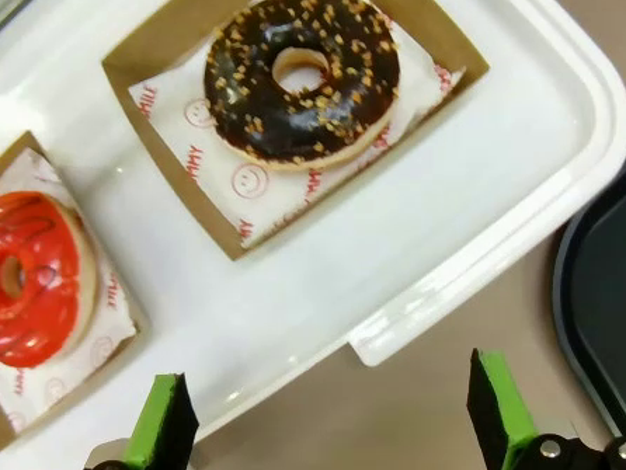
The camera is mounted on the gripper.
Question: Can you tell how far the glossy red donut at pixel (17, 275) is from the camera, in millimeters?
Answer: 243 mm

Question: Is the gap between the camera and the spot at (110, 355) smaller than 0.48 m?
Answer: yep

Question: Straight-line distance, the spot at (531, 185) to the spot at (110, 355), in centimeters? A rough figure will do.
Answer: 23 cm

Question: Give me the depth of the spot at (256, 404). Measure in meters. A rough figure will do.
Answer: 0.23 m

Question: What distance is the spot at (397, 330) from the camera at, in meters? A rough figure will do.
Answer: 0.21 m

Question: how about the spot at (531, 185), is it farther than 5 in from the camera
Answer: yep

